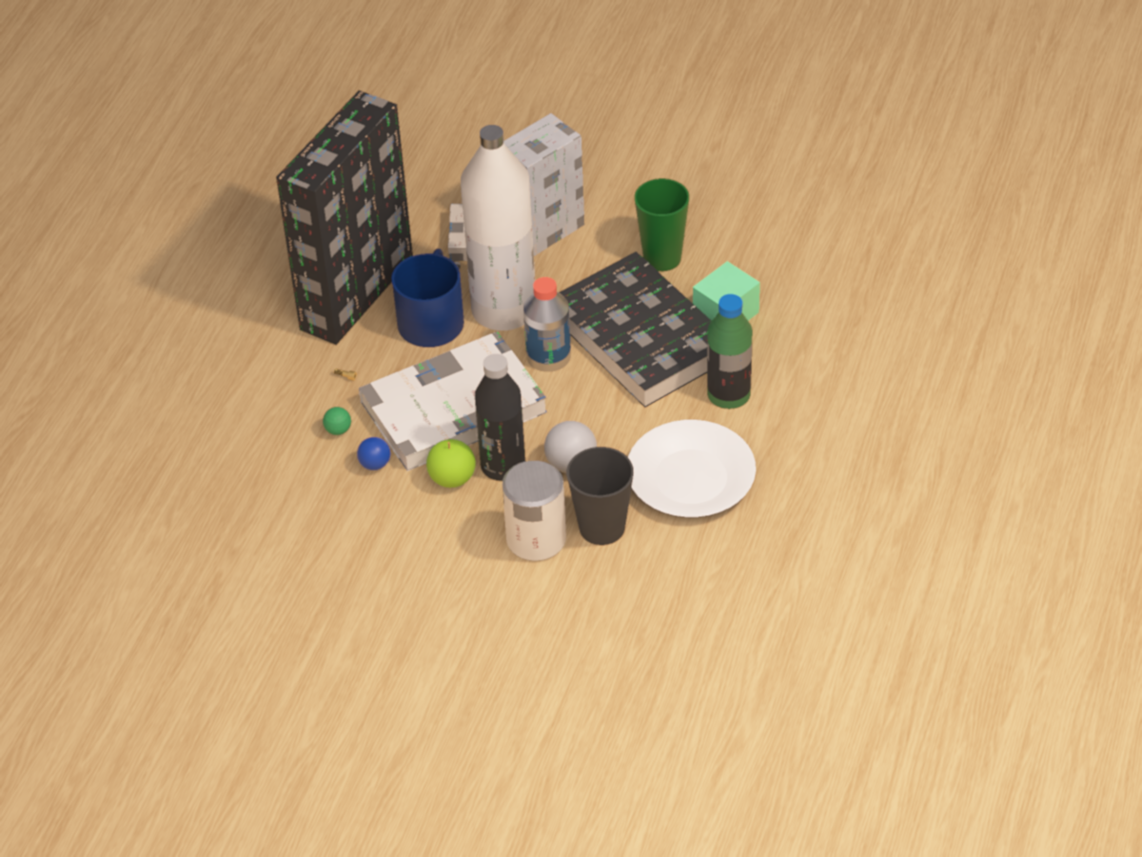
1. i need the depth for the cup at 661,221
Use feet. Format: JSON
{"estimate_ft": 11.5}
2. depth of the book at 441,399
Use feet. Format: JSON
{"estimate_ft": 11.1}
3. depth from camera for point 378,468
Use feet. Format: JSON
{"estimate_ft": 10.9}
4. Point 576,459: less than 5 feet from camera? Format: JSON
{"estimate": false}
